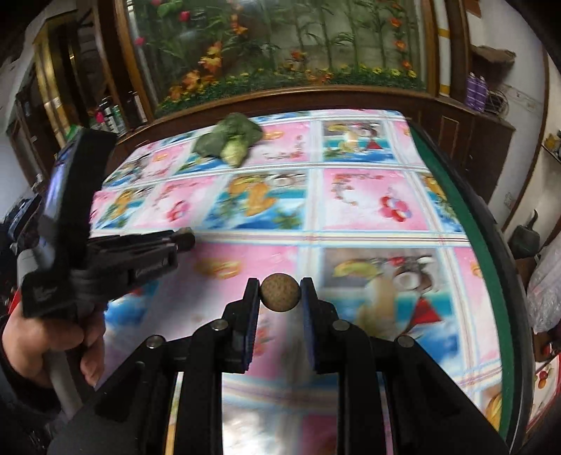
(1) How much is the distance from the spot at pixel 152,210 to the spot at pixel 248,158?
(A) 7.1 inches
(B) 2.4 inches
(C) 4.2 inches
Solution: (A) 7.1 inches
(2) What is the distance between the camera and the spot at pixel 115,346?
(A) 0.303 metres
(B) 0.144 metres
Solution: (B) 0.144 metres
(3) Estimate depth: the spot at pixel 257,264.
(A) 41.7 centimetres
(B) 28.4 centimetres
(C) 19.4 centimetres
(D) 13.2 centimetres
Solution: (C) 19.4 centimetres
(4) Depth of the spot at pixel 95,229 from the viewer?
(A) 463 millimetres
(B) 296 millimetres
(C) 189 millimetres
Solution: (B) 296 millimetres
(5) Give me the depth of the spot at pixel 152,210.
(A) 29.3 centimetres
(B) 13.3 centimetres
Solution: (A) 29.3 centimetres
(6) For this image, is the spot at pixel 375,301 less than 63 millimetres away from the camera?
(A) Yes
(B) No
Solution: (B) No
